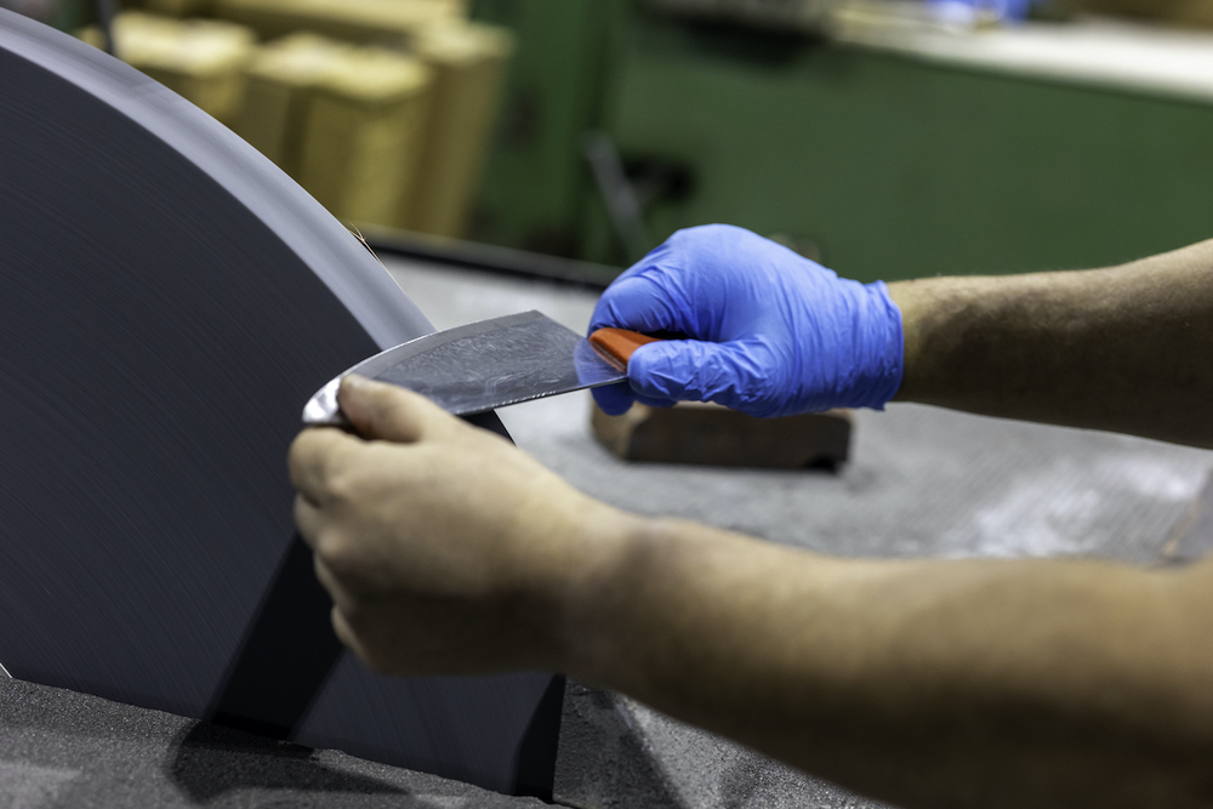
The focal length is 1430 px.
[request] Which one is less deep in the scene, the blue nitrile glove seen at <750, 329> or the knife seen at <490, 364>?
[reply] the knife
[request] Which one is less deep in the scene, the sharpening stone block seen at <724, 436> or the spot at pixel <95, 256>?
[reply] the spot at pixel <95, 256>
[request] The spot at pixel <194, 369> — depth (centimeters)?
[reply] 50.1 cm
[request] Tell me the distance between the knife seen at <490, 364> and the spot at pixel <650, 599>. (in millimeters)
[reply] 124 mm
